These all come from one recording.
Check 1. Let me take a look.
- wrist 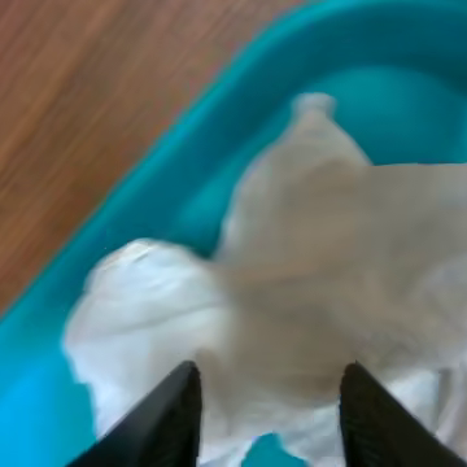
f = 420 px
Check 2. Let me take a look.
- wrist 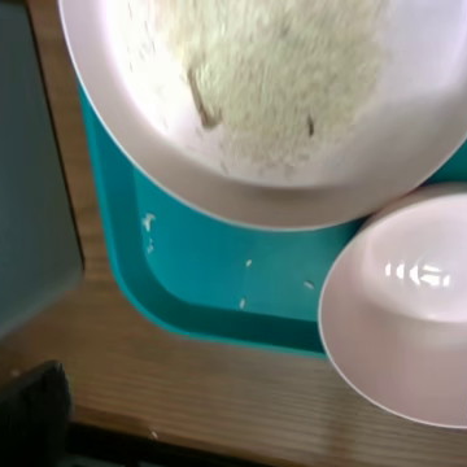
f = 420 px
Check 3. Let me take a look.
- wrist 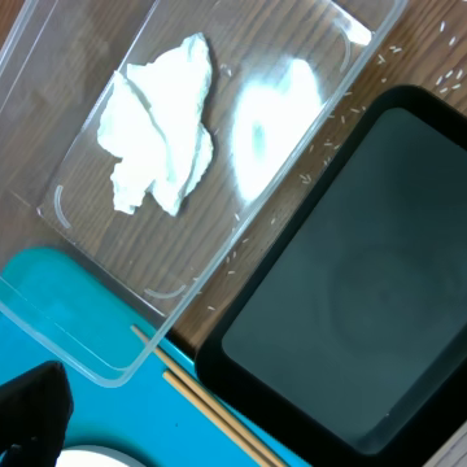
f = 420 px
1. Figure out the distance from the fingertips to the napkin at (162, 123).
approx. 10.7 in
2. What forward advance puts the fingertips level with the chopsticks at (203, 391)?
approx. 8.3 in
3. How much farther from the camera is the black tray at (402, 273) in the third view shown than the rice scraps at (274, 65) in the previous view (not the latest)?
5.5 in
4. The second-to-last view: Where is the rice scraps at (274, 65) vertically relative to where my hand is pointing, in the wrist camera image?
2.4 in up
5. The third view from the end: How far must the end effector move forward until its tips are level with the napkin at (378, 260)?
approx. 0.7 in
